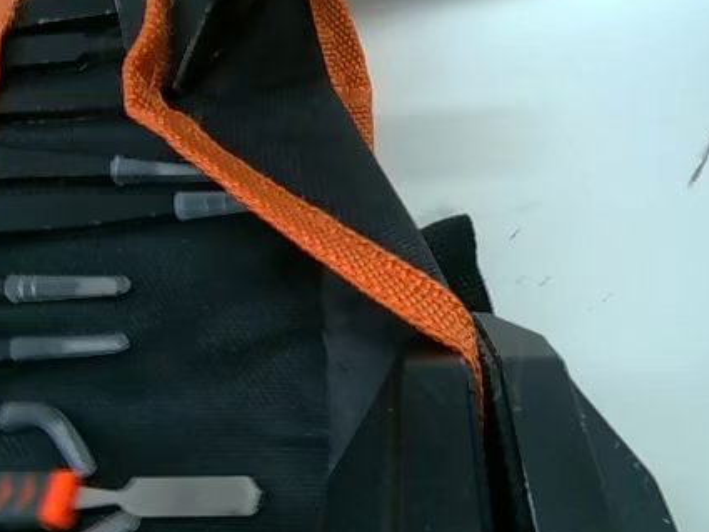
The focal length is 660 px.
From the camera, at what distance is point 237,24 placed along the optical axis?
0.439ft

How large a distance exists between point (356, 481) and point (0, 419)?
3.85 inches

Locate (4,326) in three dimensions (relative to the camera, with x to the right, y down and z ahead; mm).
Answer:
(-73, 13, 143)

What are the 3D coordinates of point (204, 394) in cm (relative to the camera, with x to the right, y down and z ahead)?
(-2.7, 2.3, 12.3)

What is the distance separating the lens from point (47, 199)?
14.6 centimetres

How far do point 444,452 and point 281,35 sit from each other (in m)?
0.10

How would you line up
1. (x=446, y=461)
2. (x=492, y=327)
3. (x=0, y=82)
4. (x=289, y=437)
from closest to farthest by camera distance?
(x=446, y=461) → (x=492, y=327) → (x=289, y=437) → (x=0, y=82)

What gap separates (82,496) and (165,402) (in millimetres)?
21

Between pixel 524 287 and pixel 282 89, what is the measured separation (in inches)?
2.60

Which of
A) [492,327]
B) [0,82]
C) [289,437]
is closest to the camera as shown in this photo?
[492,327]

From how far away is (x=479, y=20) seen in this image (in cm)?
17.1

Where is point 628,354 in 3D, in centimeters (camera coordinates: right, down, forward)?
(5.7, 1.8, 13.3)

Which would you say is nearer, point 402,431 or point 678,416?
point 402,431

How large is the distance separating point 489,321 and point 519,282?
0.195ft

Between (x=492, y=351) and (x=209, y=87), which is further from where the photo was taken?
(x=209, y=87)

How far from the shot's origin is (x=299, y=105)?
5.26 inches

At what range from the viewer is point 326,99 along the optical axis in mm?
133

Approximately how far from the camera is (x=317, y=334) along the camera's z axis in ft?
0.40

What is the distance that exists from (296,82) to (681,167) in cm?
8.9

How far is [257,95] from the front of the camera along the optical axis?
5.33 inches

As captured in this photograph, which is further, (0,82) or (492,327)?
(0,82)

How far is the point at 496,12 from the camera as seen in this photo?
171 mm

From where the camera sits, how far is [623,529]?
0.06 metres
